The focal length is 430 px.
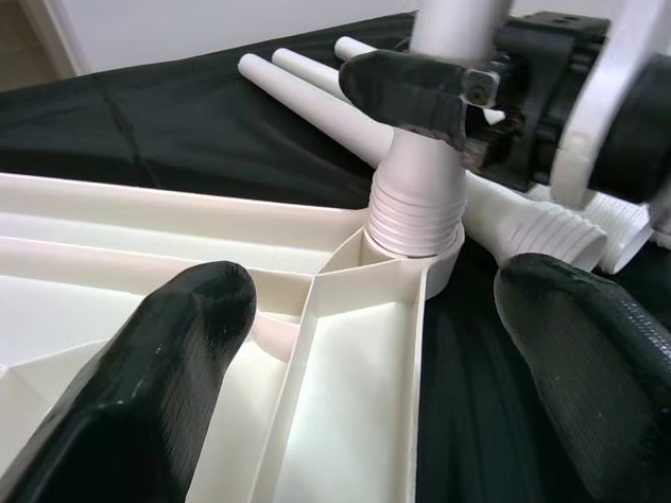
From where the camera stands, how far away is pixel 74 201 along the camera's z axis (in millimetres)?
313

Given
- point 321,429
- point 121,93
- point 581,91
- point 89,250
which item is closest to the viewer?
point 581,91

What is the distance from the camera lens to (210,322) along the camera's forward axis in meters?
0.078

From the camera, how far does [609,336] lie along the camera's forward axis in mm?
66

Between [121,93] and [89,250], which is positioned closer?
[89,250]

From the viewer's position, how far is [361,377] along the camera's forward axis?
0.727 feet

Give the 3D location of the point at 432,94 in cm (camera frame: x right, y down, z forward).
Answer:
(3.4, -5.4, 14.8)

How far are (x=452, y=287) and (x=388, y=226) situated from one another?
7.0 centimetres

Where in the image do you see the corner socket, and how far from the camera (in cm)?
(445, 270), 25.0 cm

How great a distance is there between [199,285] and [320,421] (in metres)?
0.148

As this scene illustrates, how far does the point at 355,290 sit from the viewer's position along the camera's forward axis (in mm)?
245

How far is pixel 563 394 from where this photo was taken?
0.076 metres

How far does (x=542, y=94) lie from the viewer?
13.2 centimetres

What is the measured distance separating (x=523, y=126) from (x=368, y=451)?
0.491 ft

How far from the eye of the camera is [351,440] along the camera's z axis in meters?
0.199

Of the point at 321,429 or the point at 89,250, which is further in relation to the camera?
the point at 89,250

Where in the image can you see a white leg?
[453, 25]

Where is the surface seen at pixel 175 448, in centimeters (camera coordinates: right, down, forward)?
(-2.4, 2.9, 6.4)

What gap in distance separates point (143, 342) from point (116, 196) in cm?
27.4
